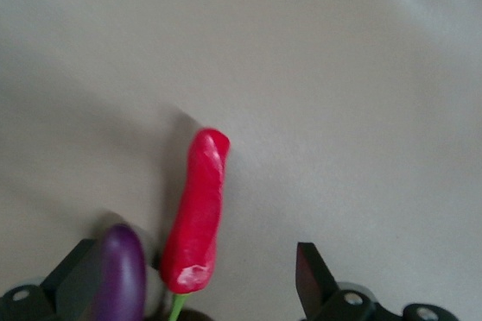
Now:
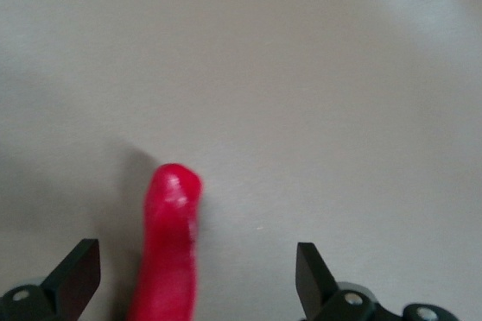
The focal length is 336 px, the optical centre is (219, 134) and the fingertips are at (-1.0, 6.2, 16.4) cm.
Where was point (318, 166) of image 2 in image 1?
[324, 134]
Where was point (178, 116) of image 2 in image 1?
[215, 89]
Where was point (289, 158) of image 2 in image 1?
[302, 126]
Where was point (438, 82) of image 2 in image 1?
[438, 68]
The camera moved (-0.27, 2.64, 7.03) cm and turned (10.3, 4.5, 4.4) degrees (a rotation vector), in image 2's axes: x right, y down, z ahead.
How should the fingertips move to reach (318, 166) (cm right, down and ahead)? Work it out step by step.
Match in image 1: (324, 134)
Lens distortion: small
Corrected for the turn = (324, 134) rotated by (-10.3, -4.5, -4.4) degrees = (299, 187)
Parallax in y = 187 - 166 = 21 px
Pixels from centre = 187 - 134 = 53 px
Depth = (focal length * move down - pixels from centre * move ahead) / parallax = (336 * 2.64 - 53 * 7.03) / 21 = (887.04 - 372.59) / 21 = 514.45 / 21 = 24.5 cm
Right of the camera = (x - centre x) * depth / focal length = (318 - 219) * 24.5 / 336 = 7.2 cm
Down from the camera = (y - centre y) * depth / focal length = (166 - 134) * 24.5 / 336 = 2.3 cm
From the fingertips = (right, down, depth) - fingertips = (7.2, 2.3, 24.5) - (-1.0, 6.2, 16.4) = (8.2, -3.9, 8.1) cm
Would the fingertips close on that exact spot? no
